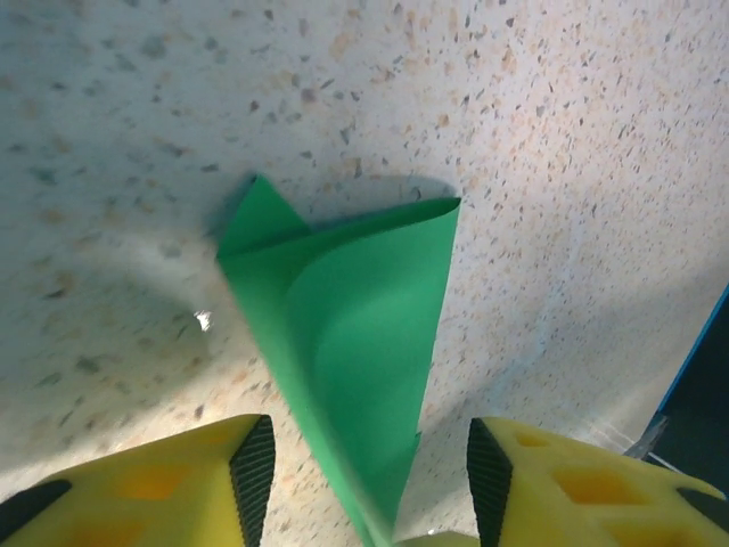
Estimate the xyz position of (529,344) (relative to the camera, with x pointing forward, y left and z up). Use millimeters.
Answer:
(208, -77, -34)

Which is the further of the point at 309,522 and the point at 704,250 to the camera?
the point at 704,250

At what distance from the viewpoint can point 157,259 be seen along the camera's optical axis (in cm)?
8.4

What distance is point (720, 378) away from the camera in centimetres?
55.2

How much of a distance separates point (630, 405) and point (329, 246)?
1.416 ft

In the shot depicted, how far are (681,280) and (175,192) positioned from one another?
380mm

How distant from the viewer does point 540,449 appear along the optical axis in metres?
0.072

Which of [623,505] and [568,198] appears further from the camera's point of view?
[568,198]

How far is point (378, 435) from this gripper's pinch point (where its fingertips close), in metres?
0.065

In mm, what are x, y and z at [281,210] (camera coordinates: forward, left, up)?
(95, 18, 13)

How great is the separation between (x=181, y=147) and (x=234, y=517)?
6.3cm

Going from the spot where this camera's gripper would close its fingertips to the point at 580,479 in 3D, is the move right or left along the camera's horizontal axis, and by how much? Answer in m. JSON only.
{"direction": "right", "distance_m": 0.033}

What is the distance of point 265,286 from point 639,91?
166mm

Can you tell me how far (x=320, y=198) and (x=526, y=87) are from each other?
0.074 meters

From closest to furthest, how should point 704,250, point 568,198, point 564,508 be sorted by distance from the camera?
point 564,508 < point 568,198 < point 704,250

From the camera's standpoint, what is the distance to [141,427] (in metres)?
0.097

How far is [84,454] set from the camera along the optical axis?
9.1 cm

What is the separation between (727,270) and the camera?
436 mm

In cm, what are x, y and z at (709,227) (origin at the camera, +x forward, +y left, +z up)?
(32.3, -25.4, 3.3)

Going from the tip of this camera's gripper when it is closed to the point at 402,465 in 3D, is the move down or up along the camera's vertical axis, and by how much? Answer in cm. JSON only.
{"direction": "down", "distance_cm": 4.3}

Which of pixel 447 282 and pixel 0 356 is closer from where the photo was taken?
pixel 0 356

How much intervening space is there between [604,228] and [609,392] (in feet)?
0.654

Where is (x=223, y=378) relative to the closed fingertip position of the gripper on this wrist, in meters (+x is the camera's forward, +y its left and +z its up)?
(0.012, 0.035, 0.009)

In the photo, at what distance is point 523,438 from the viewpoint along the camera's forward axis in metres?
0.077

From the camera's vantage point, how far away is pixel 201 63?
74mm

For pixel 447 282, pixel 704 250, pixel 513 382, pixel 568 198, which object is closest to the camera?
pixel 447 282

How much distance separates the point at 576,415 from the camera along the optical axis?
0.314 meters
